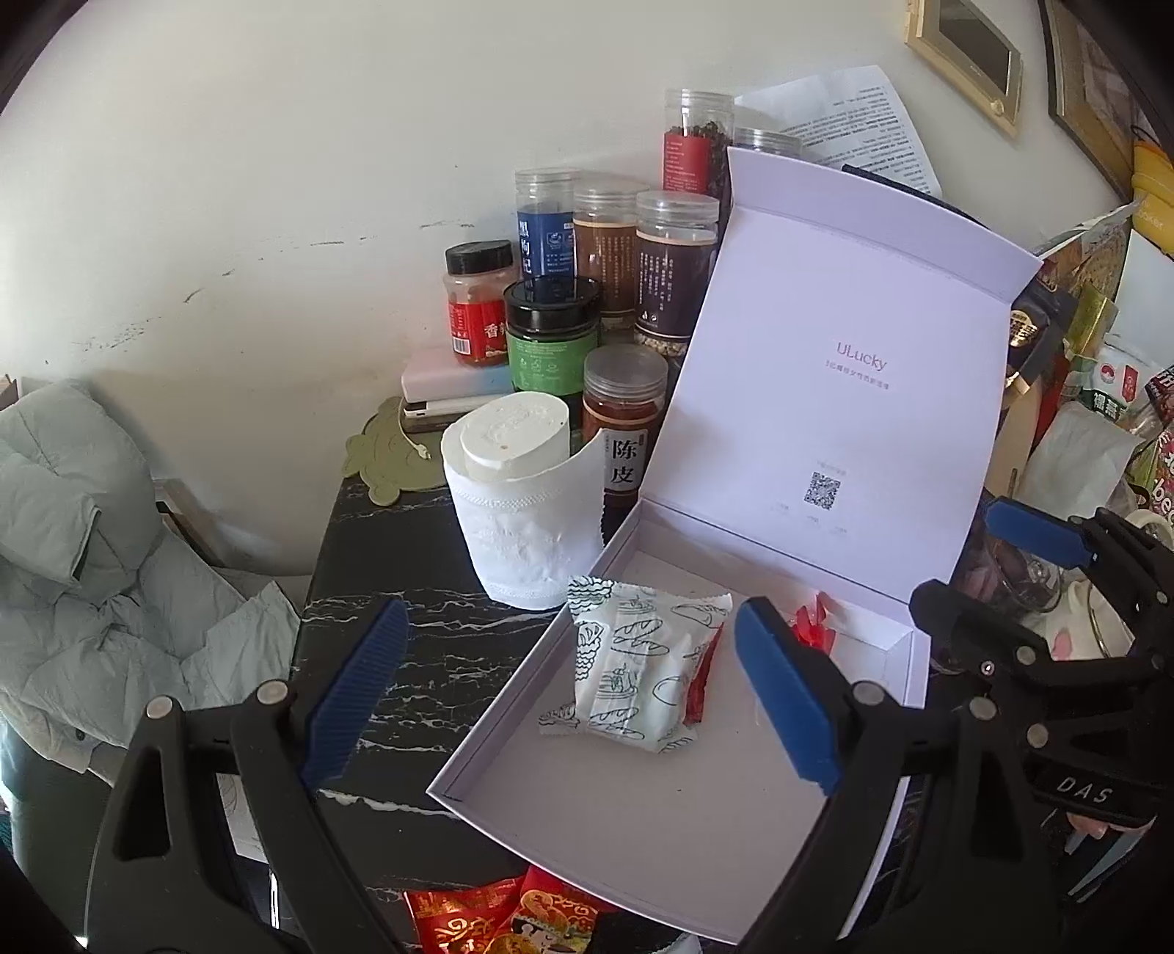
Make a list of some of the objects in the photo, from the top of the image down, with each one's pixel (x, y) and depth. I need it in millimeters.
1. clear plastic jar: [698, 135], 276 mm
2. clear plastic jar: [769, 141], 259 mm
3. blue labeled jar: [546, 197], 314 mm
4. clear plastic jar: [605, 216], 294 mm
5. clear plastic jar: [676, 233], 267 mm
6. clear plastic jar: [478, 277], 348 mm
7. green jar: [553, 323], 297 mm
8. clear plastic jar: [625, 385], 289 mm
9. white gift box: [830, 427], 246 mm
10. white paper towel roll: [520, 434], 235 mm
11. green coaster: [389, 462], 409 mm
12. white paper towel roll: [526, 538], 246 mm
13. white snack packet: [640, 652], 224 mm
14. red snack packet: [695, 694], 241 mm

